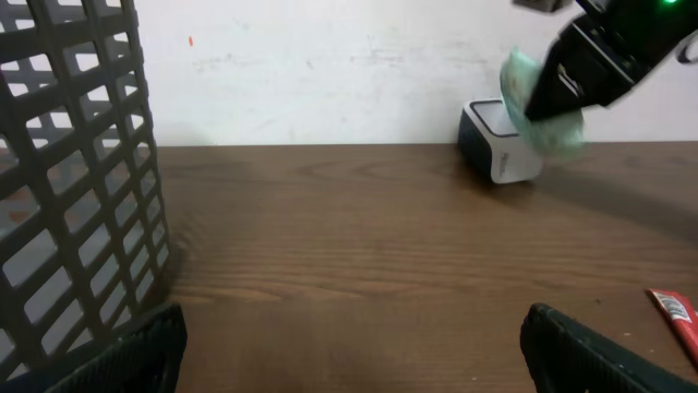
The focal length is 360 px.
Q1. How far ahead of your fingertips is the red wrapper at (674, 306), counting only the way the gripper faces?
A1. 17.0 cm.

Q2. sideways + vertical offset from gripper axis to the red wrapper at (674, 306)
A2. Right 29.0 cm / down 15.5 cm.

